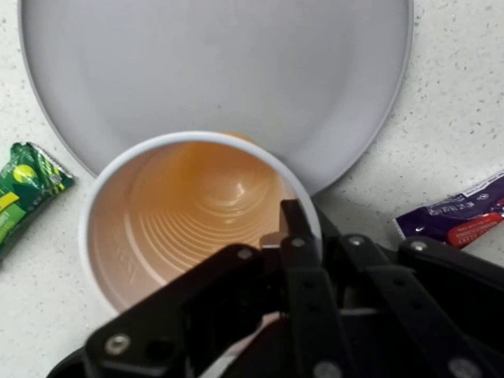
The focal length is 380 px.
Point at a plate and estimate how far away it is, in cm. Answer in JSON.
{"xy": [276, 71], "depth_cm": 27.6}
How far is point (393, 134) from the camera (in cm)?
28.8
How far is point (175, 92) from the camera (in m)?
0.285
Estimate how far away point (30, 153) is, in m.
0.302
